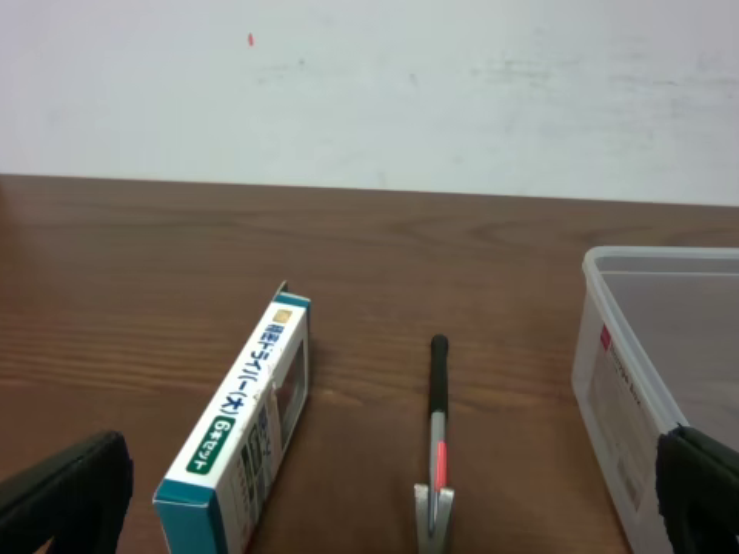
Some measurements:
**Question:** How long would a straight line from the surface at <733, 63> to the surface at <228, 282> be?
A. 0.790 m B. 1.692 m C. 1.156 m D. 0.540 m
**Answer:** D. 0.540 m

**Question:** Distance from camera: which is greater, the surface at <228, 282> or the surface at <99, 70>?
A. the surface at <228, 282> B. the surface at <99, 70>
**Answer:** B. the surface at <99, 70>

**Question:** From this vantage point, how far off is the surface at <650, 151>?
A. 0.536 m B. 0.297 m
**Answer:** A. 0.536 m

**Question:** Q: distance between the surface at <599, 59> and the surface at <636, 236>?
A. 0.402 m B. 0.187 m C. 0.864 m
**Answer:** B. 0.187 m

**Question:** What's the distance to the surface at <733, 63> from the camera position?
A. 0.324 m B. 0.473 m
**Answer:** B. 0.473 m

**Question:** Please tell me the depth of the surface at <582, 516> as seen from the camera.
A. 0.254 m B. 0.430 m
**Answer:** A. 0.254 m

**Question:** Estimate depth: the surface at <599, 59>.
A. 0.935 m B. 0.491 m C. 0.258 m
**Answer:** B. 0.491 m

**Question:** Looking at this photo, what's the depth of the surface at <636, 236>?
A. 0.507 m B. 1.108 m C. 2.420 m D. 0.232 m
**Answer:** A. 0.507 m

